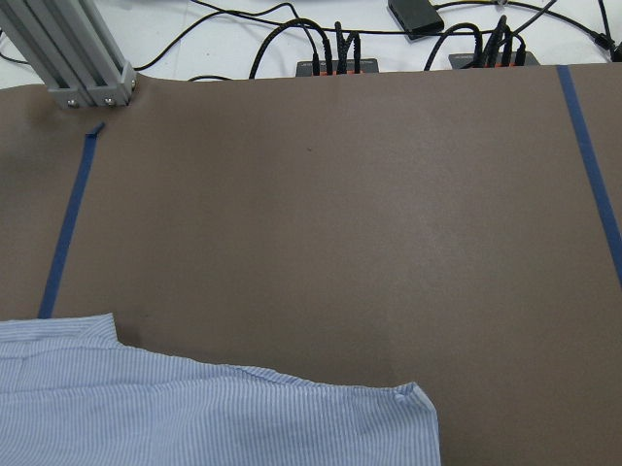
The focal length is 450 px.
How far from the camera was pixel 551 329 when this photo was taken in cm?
28.9

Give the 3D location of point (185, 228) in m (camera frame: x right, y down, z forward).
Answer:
(-0.096, -0.002, 0.339)

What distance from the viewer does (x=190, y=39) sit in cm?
58.3

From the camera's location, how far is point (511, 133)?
14.14 inches

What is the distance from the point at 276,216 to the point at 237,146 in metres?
0.076

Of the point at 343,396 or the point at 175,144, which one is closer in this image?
the point at 343,396

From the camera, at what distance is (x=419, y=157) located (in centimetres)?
35.5

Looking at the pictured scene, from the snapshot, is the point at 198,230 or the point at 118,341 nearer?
the point at 118,341

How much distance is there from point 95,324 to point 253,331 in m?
0.109

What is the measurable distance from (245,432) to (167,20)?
54.5 cm

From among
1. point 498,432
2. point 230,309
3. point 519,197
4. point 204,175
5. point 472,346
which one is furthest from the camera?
point 204,175

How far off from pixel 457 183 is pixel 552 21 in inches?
14.24

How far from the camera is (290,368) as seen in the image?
28.9cm

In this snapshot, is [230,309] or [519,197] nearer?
[230,309]

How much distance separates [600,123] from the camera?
35.8 cm

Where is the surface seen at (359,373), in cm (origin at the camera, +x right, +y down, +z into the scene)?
(3.0, 9.0, 28.5)

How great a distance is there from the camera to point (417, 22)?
55.0cm

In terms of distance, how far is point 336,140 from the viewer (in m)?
0.367

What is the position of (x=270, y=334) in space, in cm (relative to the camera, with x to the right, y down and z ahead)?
(-2.8, 6.8, 29.9)

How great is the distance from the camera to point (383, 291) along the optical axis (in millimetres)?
307

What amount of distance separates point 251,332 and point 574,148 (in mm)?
283

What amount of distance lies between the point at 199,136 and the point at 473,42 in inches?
14.13

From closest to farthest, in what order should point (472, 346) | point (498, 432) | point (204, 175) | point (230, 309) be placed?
point (498, 432) → point (472, 346) → point (230, 309) → point (204, 175)
